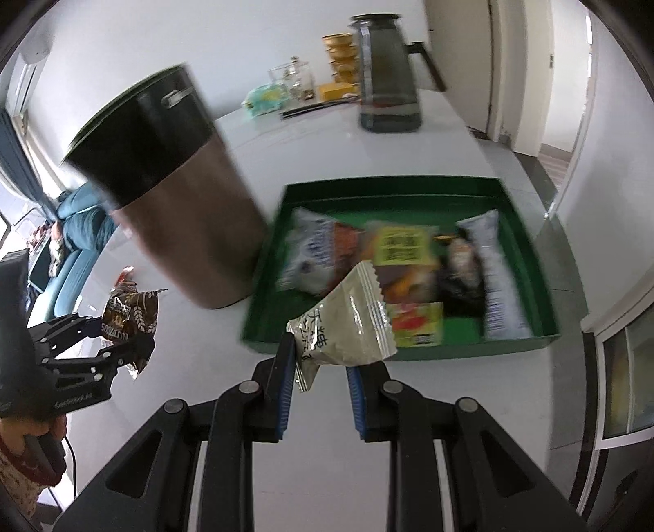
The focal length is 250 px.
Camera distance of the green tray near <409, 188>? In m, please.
0.296
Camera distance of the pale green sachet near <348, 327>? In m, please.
0.090
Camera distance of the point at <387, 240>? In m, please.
0.198
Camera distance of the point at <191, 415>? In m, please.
0.066
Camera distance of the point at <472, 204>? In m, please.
0.276
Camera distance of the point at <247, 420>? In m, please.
0.065
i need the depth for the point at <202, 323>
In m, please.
0.268
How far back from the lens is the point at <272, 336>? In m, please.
0.240
